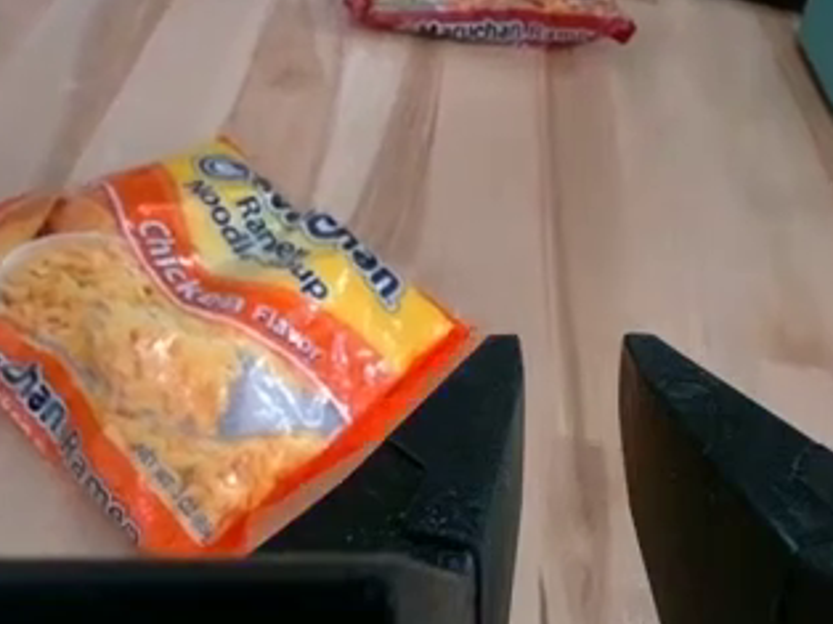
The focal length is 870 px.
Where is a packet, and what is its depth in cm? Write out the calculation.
Pixel: (202, 346)
Edges: (38, 447), (286, 199)
Size in the image = sqrt((286 - 38)**2 + (447 - 199)**2) = 351 px
Actual size ~ 10.3 cm
Depth = focal length * actual size / size in the image = 870 * 10.3 / 351 = 25.5 cm
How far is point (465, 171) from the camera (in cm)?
36.9
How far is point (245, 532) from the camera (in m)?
0.23
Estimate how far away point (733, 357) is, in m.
0.33
